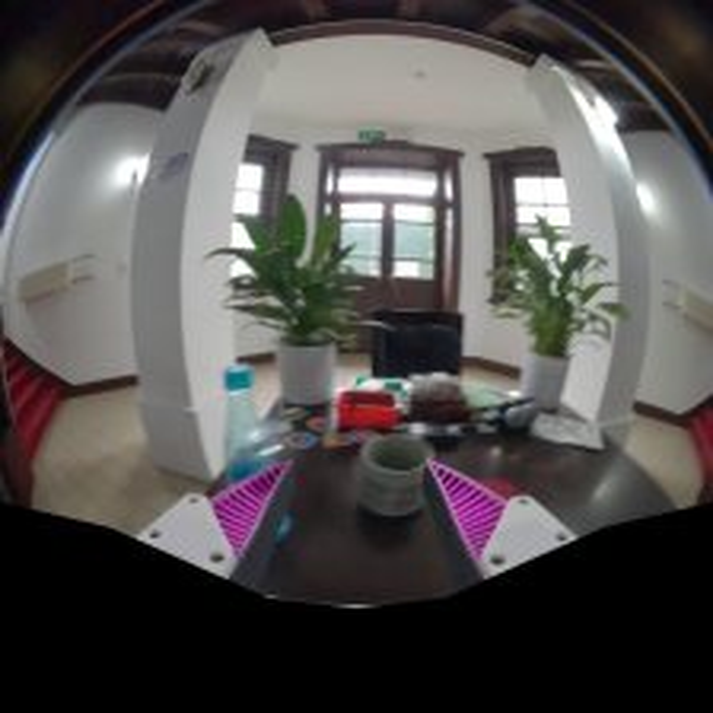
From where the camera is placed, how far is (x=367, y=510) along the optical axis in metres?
0.358

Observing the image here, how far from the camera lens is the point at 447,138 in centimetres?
268.4

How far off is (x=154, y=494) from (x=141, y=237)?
1395 millimetres

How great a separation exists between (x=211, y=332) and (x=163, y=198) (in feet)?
2.480

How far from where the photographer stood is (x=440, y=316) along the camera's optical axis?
50.27 inches

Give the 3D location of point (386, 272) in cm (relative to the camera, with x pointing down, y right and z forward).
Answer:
(-112.7, 38.7, 366.5)

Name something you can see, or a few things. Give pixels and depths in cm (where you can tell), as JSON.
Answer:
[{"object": "dark chair", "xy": [412, 342], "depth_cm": 124.3}, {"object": "grey-green cup", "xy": [393, 475]}, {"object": "dark teapot", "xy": [440, 396], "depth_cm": 64.8}, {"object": "dark table", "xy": [335, 549], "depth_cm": 28.8}, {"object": "clear plastic water bottle", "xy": [240, 415]}]

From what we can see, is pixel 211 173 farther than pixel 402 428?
Yes

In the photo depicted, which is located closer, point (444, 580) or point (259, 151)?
point (444, 580)

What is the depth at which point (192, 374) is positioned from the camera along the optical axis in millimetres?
1160

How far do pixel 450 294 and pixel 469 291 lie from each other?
254 mm

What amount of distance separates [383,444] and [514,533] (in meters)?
0.324

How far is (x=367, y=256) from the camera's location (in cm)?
363.6

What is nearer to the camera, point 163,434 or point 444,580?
point 444,580

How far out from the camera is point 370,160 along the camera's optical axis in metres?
3.167

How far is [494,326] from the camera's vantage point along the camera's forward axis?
323.4cm

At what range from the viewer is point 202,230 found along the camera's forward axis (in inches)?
41.95

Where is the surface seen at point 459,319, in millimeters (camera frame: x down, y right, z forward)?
(-168, 487, 1267)
